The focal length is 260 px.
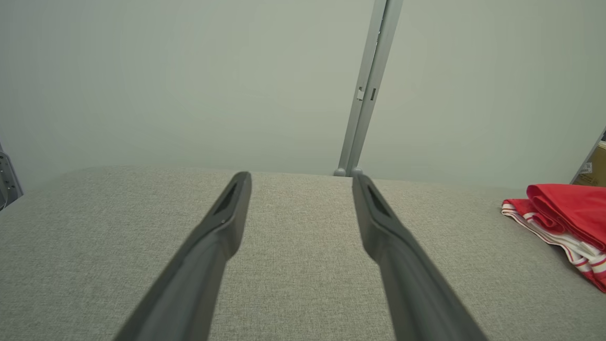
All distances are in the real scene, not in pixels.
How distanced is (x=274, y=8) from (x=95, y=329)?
1.988 feet

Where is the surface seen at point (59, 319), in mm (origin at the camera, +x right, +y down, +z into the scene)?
(-195, 119, 187)

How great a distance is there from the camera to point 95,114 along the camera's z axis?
0.55 meters

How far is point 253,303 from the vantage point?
228 millimetres

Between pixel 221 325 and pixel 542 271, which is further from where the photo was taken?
pixel 542 271

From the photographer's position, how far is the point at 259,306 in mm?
226

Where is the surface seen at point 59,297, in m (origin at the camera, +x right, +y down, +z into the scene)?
(-0.208, 0.109, 0.201)

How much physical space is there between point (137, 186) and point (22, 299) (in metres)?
0.18

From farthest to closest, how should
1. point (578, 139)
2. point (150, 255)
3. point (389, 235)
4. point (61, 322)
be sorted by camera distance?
1. point (578, 139)
2. point (150, 255)
3. point (61, 322)
4. point (389, 235)

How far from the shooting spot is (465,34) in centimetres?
66.1

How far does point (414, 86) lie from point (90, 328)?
0.79 m

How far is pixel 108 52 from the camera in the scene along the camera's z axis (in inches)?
19.63

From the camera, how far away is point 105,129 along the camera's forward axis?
571 millimetres

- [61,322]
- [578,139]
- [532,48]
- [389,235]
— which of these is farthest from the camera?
[578,139]

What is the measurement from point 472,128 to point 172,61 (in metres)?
0.85

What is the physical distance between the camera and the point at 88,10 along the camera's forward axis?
458 millimetres

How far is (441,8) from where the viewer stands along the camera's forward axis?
628 mm

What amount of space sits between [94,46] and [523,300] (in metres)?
0.80

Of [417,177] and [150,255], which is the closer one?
[150,255]

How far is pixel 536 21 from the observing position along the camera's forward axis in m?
0.66

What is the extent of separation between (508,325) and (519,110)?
0.77m

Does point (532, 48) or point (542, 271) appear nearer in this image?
point (542, 271)

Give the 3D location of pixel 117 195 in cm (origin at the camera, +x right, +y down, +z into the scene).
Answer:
(-24.7, 3.4, 32.7)
